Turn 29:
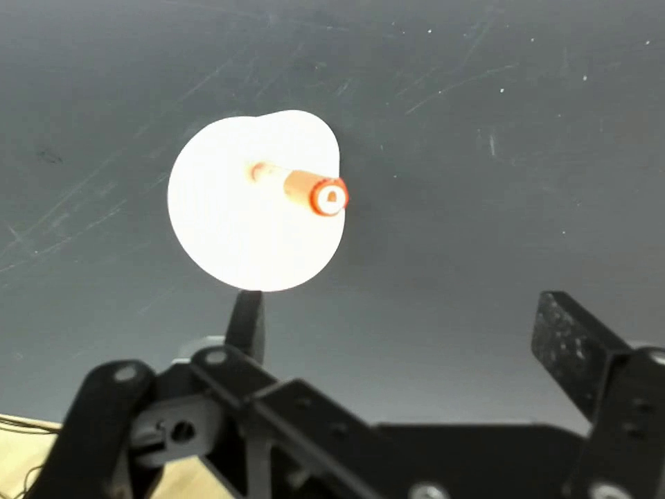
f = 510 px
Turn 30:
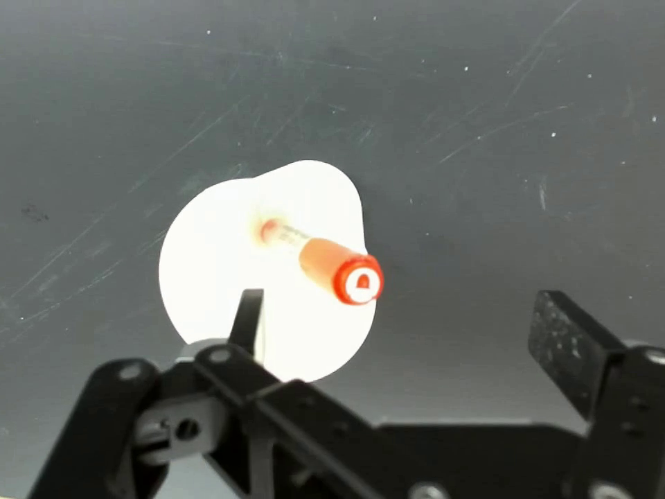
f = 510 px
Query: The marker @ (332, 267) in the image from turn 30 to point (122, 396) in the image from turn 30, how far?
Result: 3.4 inches.
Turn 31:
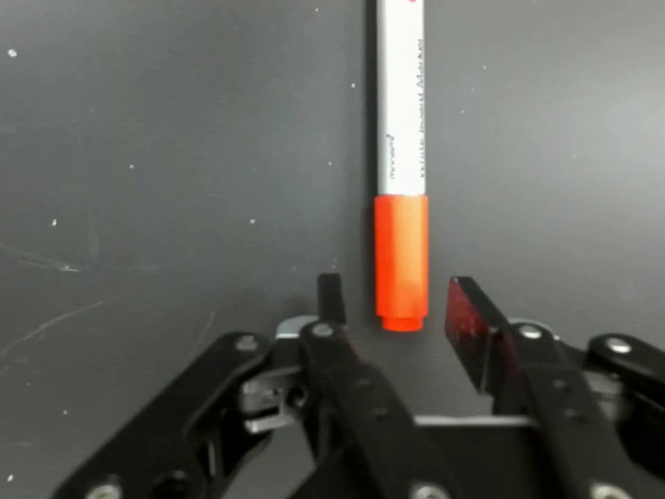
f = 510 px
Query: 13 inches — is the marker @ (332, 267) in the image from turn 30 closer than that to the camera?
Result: Yes.
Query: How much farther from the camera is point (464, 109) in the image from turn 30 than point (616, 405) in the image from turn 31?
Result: 5.8 inches.
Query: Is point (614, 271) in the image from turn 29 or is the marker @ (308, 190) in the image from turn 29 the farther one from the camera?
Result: Point (614, 271) in the image from turn 29.
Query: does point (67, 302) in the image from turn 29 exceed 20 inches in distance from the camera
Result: No.
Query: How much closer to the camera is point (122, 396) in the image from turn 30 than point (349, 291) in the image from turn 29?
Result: 11.3 inches.
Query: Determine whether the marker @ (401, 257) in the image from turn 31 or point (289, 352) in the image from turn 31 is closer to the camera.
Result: Point (289, 352) in the image from turn 31.
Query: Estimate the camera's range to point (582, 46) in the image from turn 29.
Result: 11.7 inches.
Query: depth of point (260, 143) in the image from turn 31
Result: 7.3 inches.
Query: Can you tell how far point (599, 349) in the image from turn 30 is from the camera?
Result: 5.1 inches.
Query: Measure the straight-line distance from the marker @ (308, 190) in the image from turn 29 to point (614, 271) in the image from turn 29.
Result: 9.6 inches.
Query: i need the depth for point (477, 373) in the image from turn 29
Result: 15.9 inches.
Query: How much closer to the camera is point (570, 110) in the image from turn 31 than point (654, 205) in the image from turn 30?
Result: 2.6 inches.
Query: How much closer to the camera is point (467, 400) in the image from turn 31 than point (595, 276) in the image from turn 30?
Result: 3.4 inches.
